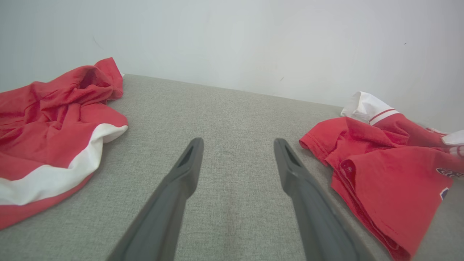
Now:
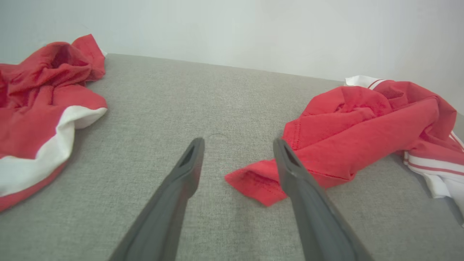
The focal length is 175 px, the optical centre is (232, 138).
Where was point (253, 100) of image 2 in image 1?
[255, 123]
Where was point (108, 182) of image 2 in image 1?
[130, 191]
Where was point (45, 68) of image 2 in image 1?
[75, 88]
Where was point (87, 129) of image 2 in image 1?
[110, 143]
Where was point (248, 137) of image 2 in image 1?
[251, 156]
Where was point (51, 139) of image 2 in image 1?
[83, 151]
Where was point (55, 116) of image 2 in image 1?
[88, 132]
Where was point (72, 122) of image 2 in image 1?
[101, 138]
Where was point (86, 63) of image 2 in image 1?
[109, 84]
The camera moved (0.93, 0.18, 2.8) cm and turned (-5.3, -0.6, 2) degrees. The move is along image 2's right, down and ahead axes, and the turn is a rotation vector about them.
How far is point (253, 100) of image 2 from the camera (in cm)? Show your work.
Match in image 1: (255, 123)
Lens distortion: small
With the camera's turn undone = (255, 123) rotated by (5.3, 0.6, -2) degrees = (256, 106)
Parallax in y = 106 - 100 = 6 px, too small to triangulate
Estimated depth ≈ 26.4 cm
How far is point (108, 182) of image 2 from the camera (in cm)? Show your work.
Match in image 1: (130, 191)
Lens distortion: small
With the camera's turn undone = (130, 191) rotated by (5.3, 0.6, -2) degrees = (136, 177)
Parallax in x = 136 - 108 = 28 px
Pixels from centre = 136 - 232 = -96 px
Depth = (focal length · move right - pixels from centre · move ahead) / parallax = (175 · 0.93 - (-96) · 2.8) / 28 = (162.75 - (-268.8)) / 28 = 431.55 / 28 = 15.4 cm
